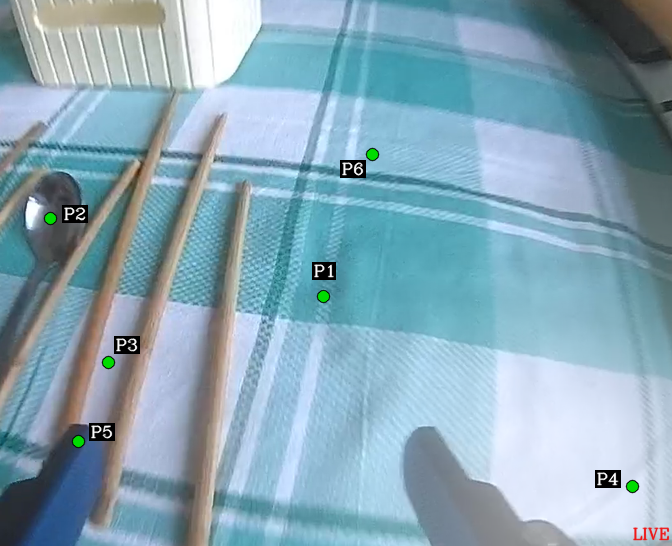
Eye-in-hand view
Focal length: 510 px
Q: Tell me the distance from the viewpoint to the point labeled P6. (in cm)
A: 28.0 centimetres
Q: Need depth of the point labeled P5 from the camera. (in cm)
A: 9.4 centimetres
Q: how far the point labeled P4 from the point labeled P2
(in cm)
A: 29.0 centimetres
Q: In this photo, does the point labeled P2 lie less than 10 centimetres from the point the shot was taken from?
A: No
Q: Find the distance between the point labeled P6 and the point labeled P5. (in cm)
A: 22.6 centimetres
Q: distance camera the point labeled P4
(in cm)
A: 17.3 centimetres
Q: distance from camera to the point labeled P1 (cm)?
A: 21.8 centimetres
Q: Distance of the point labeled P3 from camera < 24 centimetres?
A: Yes
